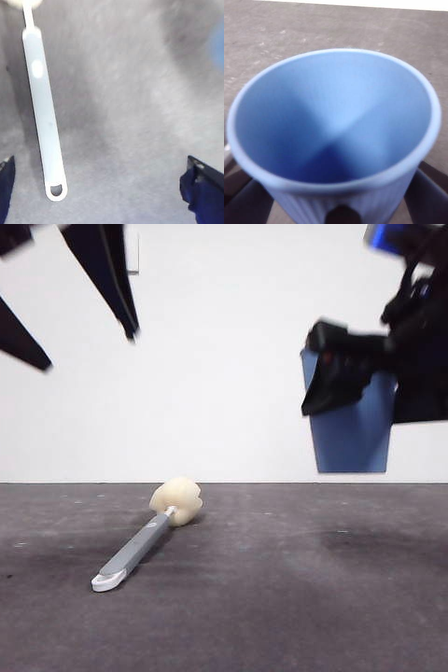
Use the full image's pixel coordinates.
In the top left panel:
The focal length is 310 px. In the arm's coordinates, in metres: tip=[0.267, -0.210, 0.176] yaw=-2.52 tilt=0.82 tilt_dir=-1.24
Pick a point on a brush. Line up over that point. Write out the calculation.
Brush: at (42, 119)
Going straight down, the gripper lands at: (44, 207)
Gap right in the image ≈ -0.010 m
Gap up in the image ≈ 0.077 m
Image right, in the arm's axes = (cos(yaw), sin(yaw)) = (cos(-2.52), sin(-2.52)) = (-0.813, -0.582)
Image up, in the arm's axes = (-sin(yaw), cos(yaw)) = (0.582, -0.813)
Move = gap right × image right + gap up × image up = -0.010 × (-0.813, -0.582) + 0.077 × (0.582, -0.813) = (0.053, -0.057) m
New position = tip + move = (0.267, -0.210) + (0.053, -0.057) = (0.320, -0.267) m
Distance to move = √(0.053² + (-0.057)²) = 0.078 m
Lined up before moving (within 0.02 m)? 0.078 ≥ 0.02, so no
